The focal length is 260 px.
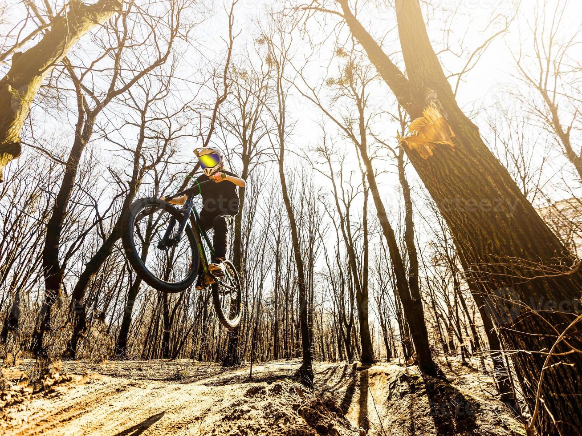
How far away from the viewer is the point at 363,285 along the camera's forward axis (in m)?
11.6

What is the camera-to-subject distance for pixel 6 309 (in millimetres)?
5794

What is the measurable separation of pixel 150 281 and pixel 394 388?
6.72 m

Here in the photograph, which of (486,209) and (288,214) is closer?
(486,209)

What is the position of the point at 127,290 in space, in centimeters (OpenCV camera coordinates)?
(-1135, 504, 1840)

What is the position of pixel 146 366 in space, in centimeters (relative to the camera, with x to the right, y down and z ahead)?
(-499, 516, 915)

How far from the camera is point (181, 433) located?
3.22m

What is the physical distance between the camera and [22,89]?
3.21 meters

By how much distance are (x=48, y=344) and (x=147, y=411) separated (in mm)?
2734

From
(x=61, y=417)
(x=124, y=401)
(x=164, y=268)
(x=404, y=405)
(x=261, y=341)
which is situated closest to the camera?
(x=61, y=417)

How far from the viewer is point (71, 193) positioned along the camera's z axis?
7893 mm

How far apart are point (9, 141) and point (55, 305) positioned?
4384 millimetres

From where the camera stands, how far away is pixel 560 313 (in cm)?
158

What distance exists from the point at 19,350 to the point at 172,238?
184 inches

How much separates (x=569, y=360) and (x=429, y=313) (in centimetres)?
974

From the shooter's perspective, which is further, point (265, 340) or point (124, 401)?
point (265, 340)

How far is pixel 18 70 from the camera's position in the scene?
10.7 feet

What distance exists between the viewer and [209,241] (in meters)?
4.17

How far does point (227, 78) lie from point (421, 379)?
956 centimetres

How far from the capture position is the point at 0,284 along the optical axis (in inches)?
210

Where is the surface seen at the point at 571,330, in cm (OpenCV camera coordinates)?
(168, 67, 152)

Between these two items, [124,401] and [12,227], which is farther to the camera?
[12,227]

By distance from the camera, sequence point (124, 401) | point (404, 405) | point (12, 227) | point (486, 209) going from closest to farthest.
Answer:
1. point (486, 209)
2. point (124, 401)
3. point (404, 405)
4. point (12, 227)
